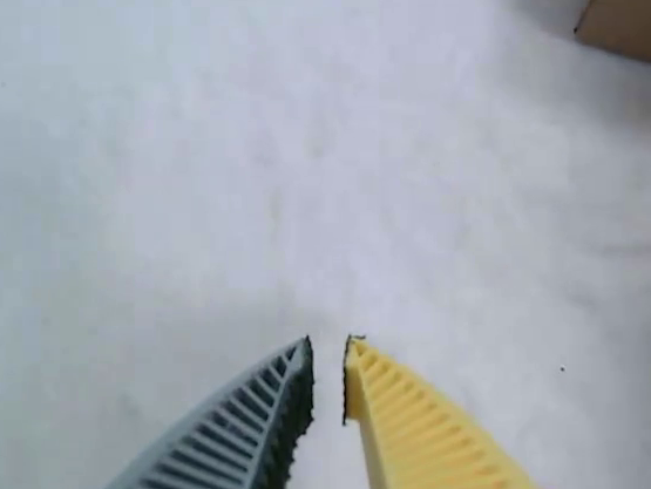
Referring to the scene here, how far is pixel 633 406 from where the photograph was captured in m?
0.148

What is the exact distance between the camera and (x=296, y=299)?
0.521 ft

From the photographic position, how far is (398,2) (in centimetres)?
19.1

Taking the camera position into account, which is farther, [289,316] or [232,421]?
[289,316]

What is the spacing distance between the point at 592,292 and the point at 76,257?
157mm

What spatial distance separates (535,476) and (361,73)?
0.136 meters

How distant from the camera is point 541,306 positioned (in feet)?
0.515

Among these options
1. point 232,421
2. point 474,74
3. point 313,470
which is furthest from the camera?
point 474,74

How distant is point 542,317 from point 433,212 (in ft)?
0.149

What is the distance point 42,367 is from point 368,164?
11.4 cm

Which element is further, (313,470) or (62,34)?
(62,34)

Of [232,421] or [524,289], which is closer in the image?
[232,421]

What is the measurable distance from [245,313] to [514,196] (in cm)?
9.2

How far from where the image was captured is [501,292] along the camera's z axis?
0.520 feet

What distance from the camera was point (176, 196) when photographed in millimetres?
170

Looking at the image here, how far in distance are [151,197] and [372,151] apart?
7.2 cm

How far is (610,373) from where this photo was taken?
0.151 meters

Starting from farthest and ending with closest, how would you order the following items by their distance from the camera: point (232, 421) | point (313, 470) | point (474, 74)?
point (474, 74), point (313, 470), point (232, 421)

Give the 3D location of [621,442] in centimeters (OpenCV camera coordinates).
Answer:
(8.2, 5.5, 14.5)

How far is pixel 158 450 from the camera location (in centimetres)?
8.6

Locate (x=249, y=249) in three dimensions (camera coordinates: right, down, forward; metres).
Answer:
(-0.024, 0.001, 0.164)

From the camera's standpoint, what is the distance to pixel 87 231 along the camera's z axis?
0.545 feet

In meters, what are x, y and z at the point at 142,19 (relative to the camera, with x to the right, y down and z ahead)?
(-0.064, -0.079, 0.190)
